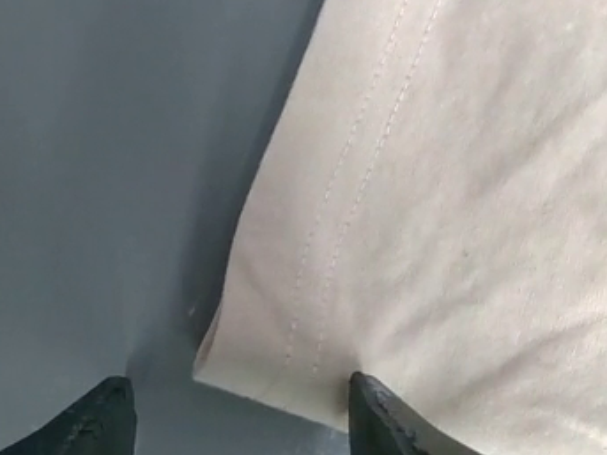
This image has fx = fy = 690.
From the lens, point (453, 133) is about 15.4 cm away.
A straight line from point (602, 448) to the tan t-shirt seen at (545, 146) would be 7.3 cm long.
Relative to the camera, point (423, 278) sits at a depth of 15.7 cm.
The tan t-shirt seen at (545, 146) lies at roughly 15.8 cm from the camera.
